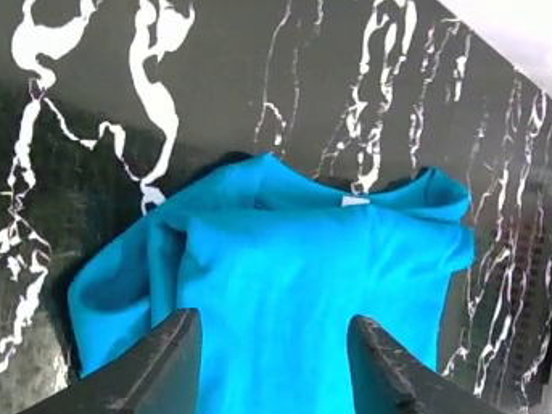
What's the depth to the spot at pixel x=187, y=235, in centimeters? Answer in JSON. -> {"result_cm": 20.6}
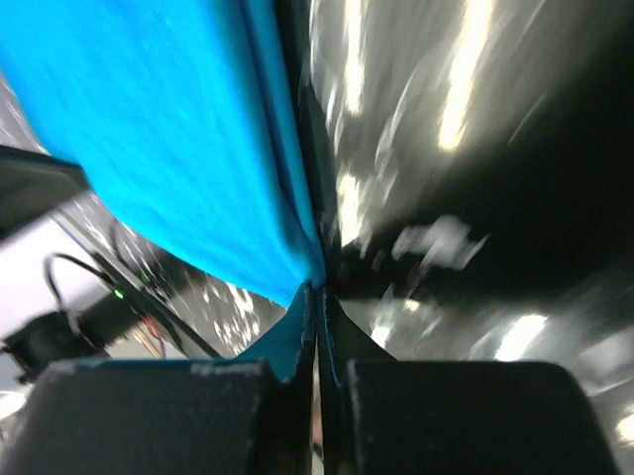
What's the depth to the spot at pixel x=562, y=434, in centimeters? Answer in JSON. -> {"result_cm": 3.0}
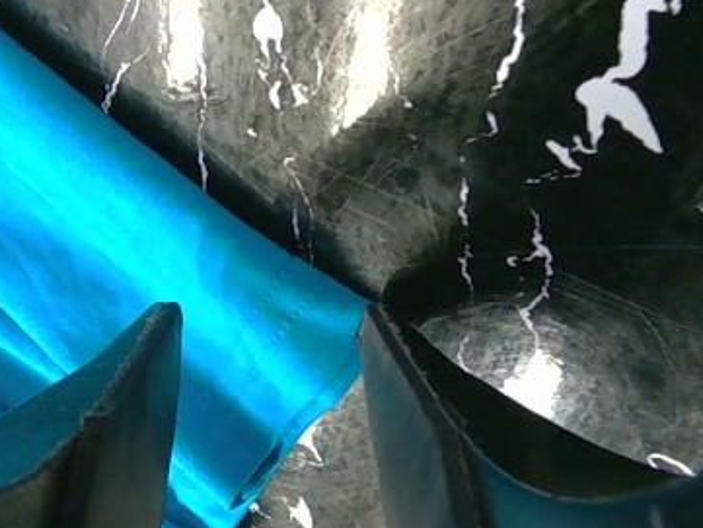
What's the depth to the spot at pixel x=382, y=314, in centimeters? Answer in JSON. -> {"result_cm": 13.5}
